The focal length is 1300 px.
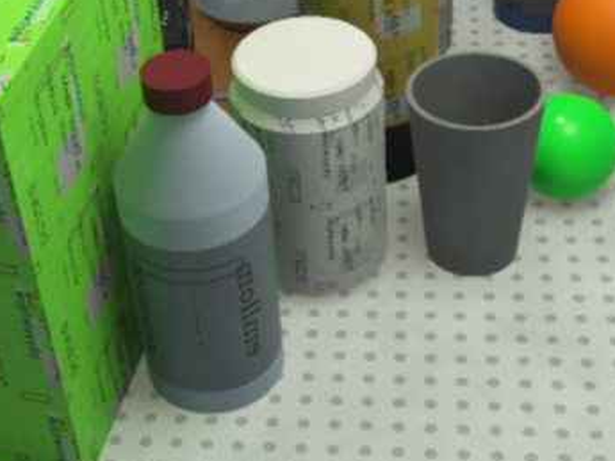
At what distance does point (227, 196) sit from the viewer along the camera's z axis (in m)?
0.547

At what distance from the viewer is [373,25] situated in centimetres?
67.4

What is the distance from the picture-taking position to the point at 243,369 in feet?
2.001

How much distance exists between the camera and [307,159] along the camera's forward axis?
615 millimetres

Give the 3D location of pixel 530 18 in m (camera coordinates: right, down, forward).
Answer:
(0.143, -0.136, 0.848)

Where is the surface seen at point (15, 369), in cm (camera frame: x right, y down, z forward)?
(-12.4, 5.9, 55.0)

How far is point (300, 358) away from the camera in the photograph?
0.648 meters

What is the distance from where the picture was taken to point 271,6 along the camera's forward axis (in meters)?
0.889

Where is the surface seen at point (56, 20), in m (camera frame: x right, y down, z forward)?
(-0.098, -0.082, 0.500)

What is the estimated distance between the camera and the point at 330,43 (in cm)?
62.4

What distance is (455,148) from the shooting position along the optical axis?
0.623 m

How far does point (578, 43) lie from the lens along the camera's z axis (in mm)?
760
